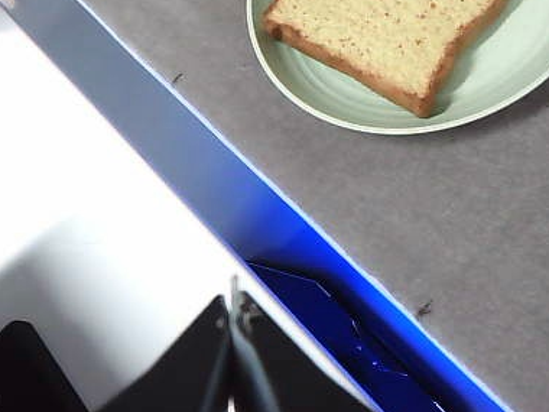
At what distance from the camera does the surface at (x=189, y=289) appear in mm? Approximately 385 millimeters
What is the direct line distance between the surface at (x=383, y=229) and the surface at (x=200, y=84) in mm? Approximately 157 millimeters
Tell me how much more distant the surface at (x=200, y=84) is than the surface at (x=376, y=46). (Unit: mm) Approximately 60 millimeters
Where along the depth axis is the surface at (x=279, y=45), counting from the camera in mm? Approximately 406 millimeters
camera to the surface at (x=487, y=226) distance pls
(Unit: mm) Approximately 343 millimeters
At what distance from the camera does the surface at (x=265, y=292) appear in mm? Approximately 368 millimeters
